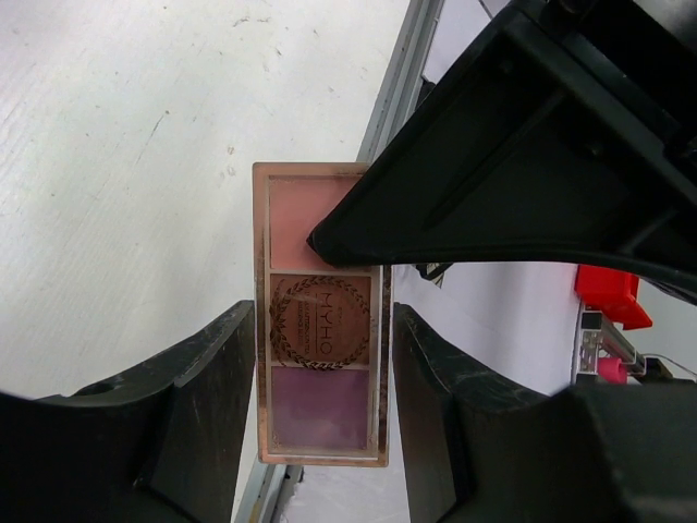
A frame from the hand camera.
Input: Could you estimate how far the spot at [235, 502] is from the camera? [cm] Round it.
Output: approximately 10 centimeters
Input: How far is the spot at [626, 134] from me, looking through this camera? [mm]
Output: approximately 94 millimeters
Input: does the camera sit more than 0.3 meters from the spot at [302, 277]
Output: no
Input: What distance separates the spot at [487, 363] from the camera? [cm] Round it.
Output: approximately 51 centimeters
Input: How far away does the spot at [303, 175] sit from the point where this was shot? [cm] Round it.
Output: approximately 14 centimeters
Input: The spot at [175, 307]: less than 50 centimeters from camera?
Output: yes
